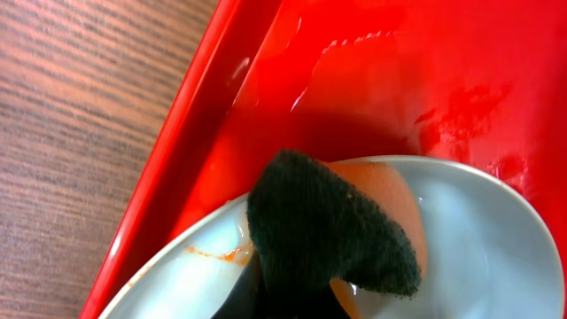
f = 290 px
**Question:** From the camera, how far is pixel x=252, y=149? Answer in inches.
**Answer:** That's 3.6in.

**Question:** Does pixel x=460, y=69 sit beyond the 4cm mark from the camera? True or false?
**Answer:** True

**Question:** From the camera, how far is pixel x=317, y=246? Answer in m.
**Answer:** About 0.069m.

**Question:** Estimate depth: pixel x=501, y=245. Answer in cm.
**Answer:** That's 11.2cm.

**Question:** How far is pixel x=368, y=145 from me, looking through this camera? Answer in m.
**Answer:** Depth: 0.097m.

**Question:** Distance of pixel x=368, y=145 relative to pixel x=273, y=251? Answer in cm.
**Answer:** I get 5.0cm.

